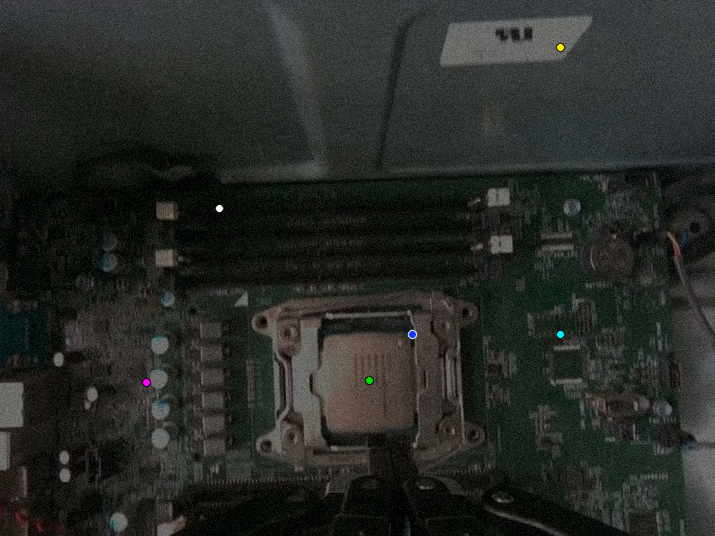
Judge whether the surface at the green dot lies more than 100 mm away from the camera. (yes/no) yes
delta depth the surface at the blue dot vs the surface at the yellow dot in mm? 95 mm
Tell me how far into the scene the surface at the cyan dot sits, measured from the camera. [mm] 204 mm
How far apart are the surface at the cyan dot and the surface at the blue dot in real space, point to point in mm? 69 mm
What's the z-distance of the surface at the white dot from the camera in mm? 205 mm
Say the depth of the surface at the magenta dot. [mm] 201 mm
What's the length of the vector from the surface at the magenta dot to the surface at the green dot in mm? 102 mm
